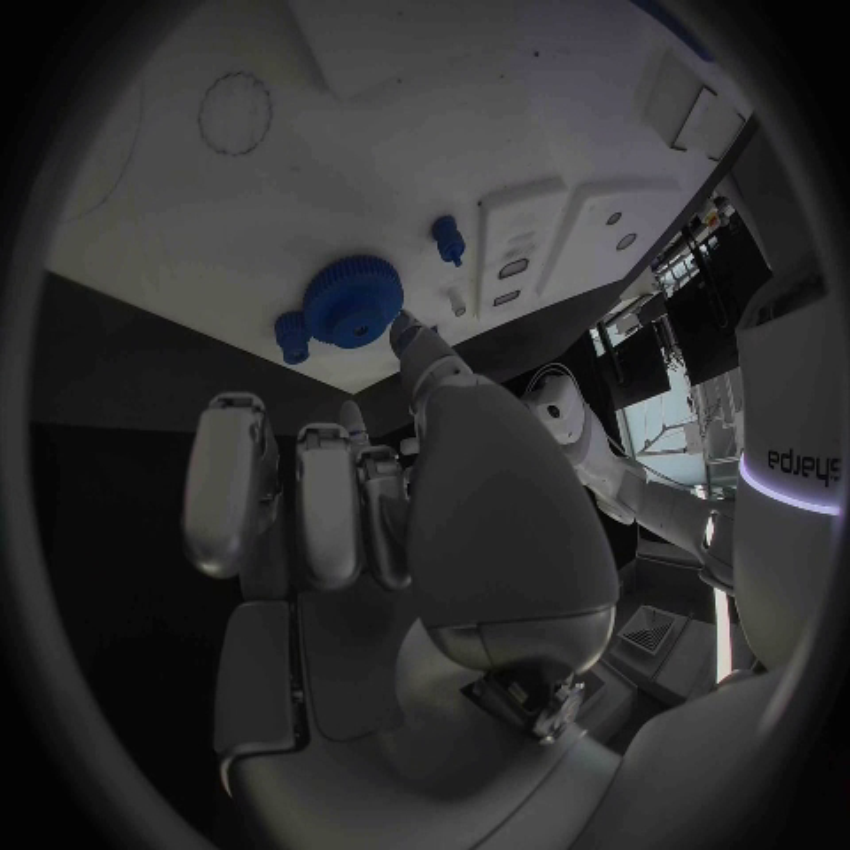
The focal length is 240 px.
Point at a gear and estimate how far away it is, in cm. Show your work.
Pixel: (355, 301)
Opposite edges: (314, 338), (388, 264)
Apparent span = √((388 - 314)² + (338 - 264)²) = 105 px
Physical span ≈ 5.6 cm
Depth = focal length · physical span / apparent span = 240 · 5.6 / 105 = 12.8 cm
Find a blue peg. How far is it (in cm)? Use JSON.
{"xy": [448, 236], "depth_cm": 10.7}
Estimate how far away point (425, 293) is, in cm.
16.3
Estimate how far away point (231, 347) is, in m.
0.124
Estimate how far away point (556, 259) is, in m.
0.154
